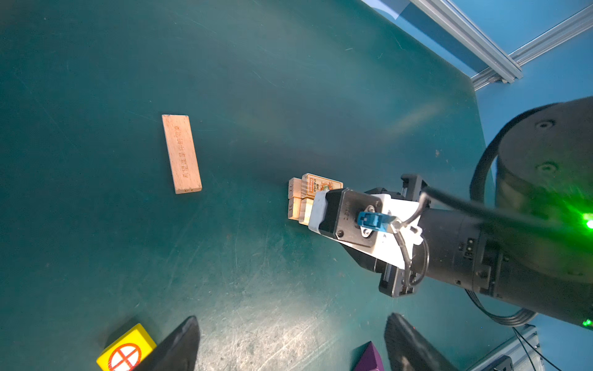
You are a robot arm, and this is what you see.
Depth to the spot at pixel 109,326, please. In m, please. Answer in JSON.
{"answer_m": 0.177}

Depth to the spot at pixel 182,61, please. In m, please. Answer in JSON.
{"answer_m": 0.243}

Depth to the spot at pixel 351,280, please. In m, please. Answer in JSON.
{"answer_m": 0.305}

